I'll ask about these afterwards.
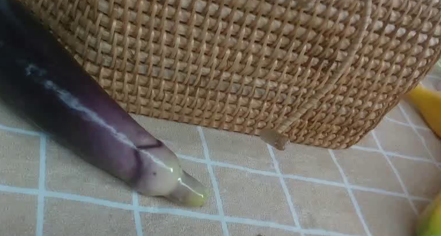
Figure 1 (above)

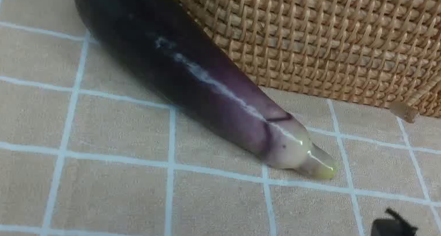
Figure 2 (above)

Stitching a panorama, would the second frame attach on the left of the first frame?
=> yes
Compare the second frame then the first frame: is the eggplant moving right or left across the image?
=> left
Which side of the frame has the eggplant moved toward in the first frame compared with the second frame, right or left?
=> left
